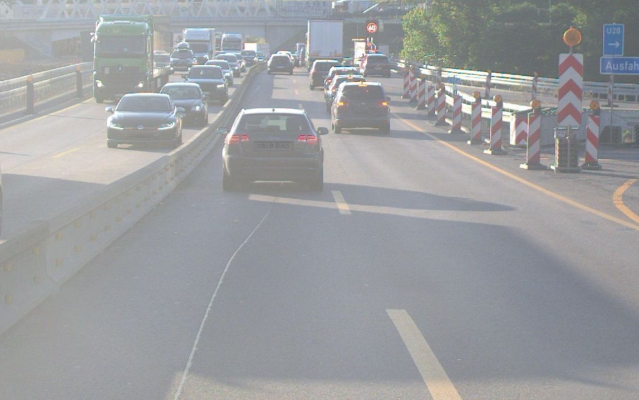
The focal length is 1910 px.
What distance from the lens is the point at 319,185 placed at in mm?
31911

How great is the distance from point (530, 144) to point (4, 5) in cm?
1626

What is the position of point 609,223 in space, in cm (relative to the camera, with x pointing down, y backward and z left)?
(32, -2594, -394)

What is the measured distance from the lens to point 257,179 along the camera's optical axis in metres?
31.3

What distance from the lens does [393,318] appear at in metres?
14.3

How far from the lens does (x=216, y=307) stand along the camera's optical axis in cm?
1491

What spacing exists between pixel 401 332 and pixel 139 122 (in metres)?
37.7

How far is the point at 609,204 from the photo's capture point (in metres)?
30.2

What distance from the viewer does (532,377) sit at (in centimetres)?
1123

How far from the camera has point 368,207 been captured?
28515 mm

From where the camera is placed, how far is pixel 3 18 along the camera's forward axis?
38626 mm

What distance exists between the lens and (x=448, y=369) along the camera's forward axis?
37.9 feet

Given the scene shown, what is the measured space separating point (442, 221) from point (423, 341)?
13.0m

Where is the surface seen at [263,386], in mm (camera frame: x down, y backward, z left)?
(1047, -10822, 316)

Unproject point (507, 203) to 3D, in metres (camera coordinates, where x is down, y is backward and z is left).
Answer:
(0.05, -30.32, -2.99)
